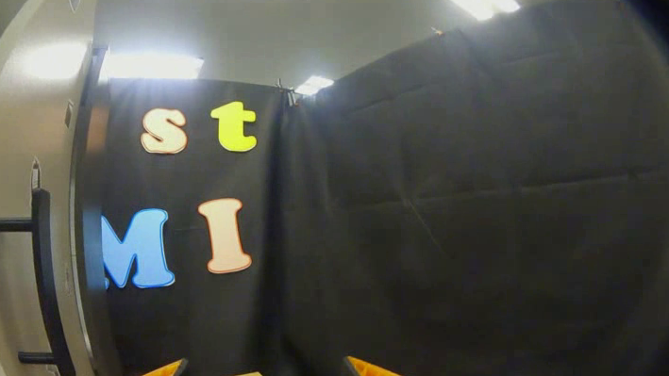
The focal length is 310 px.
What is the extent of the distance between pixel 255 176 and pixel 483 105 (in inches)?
32.52

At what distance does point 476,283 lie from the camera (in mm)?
642

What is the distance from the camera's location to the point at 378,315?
2.672 ft

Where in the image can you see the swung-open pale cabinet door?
[1,241]

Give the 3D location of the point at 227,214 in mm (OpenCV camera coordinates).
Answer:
(-365, 100, 990)

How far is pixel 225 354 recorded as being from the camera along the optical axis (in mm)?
836

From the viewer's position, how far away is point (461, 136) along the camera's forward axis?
2.445ft

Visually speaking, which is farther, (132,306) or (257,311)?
(257,311)

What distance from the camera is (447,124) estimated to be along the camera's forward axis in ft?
2.566

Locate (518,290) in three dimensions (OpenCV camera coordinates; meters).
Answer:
(0.435, 0.235, 0.561)

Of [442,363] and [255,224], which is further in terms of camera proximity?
[255,224]

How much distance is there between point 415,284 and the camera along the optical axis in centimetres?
76.1

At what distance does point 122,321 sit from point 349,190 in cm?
88.9

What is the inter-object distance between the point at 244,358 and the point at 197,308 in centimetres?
28.0

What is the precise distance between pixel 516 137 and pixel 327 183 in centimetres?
65.4

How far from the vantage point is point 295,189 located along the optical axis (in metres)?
1.114

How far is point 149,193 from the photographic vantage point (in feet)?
2.790

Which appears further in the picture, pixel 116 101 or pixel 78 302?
pixel 116 101
